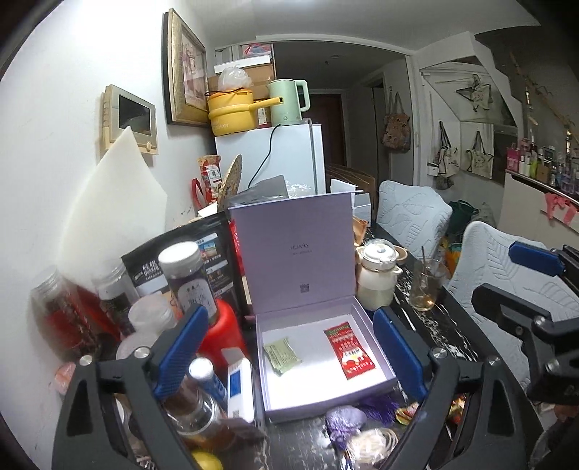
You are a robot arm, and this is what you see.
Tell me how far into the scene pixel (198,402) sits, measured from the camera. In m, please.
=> 0.211 m
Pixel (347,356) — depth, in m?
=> 0.373 m
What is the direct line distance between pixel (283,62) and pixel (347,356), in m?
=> 2.553 m
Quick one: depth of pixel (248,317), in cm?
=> 47.1 cm
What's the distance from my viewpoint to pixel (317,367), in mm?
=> 370 mm
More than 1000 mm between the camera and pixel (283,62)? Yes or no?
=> Yes
